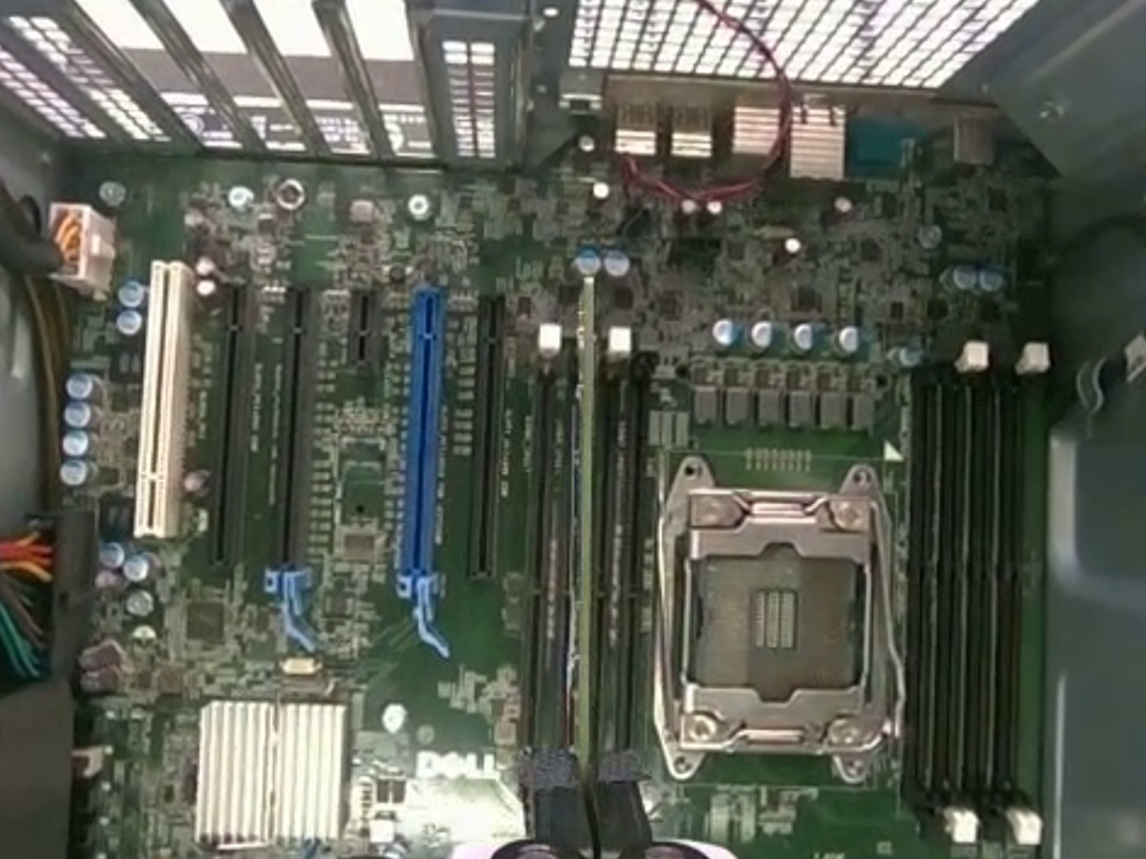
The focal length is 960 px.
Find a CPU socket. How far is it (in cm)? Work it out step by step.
Location: (774, 646)
Endpoints: (777, 752), (781, 491)
Span in pixels = sqrt((781 - 777)^2 + (752 - 491)^2) = 261 px
Physical span: about 8.3 cm
Depth = focal length * physical span / span in pixels = 960 * 8.3 / 261 = 30.5 cm
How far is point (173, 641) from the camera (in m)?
0.305
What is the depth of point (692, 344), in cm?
31.7
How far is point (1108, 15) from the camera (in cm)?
21.7
